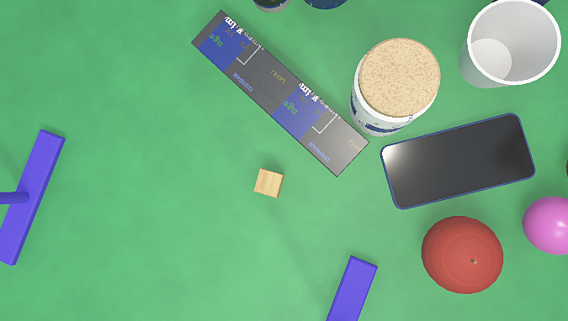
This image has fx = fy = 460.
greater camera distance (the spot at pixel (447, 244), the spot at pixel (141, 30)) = The spot at pixel (141, 30)
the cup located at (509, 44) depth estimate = 480mm
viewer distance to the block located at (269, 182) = 485mm
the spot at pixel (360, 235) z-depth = 498mm
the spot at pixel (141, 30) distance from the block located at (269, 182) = 241mm
